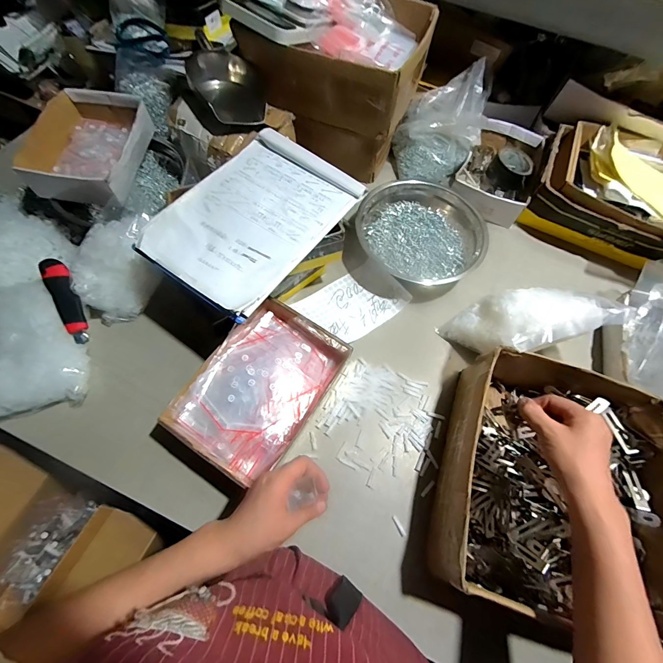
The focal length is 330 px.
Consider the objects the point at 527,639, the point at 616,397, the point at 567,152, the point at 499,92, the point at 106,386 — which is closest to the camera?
the point at 527,639

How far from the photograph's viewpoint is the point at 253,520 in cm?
36.5

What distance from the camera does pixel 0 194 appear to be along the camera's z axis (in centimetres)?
68.5

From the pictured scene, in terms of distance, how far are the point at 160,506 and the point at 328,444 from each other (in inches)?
10.31

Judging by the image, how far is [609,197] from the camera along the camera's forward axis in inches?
25.50

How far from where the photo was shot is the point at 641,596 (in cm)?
30.2

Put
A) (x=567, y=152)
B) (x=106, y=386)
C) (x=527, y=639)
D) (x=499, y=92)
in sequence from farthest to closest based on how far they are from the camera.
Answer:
(x=499, y=92) > (x=567, y=152) > (x=106, y=386) > (x=527, y=639)

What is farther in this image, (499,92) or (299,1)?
(499,92)

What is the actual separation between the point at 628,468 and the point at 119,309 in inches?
32.81

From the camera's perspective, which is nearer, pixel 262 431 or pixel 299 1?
pixel 262 431

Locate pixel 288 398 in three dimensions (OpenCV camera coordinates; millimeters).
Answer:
(-64, 102, 506)

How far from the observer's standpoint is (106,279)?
554 mm

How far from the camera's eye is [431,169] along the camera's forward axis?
750 mm

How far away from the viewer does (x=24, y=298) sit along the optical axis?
1.785 ft

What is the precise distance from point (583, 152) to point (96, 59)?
1.153m

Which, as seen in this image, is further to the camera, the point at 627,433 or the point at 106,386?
the point at 106,386

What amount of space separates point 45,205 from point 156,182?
8.67 inches

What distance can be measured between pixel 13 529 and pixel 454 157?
3.813ft

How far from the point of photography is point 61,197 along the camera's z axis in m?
0.629

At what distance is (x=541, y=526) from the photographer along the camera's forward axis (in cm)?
46.4

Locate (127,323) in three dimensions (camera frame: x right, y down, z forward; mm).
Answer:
(-366, -14, 600)

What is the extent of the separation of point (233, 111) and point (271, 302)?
436 mm

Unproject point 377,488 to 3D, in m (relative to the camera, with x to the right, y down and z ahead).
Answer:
(0.071, 0.243, 0.519)
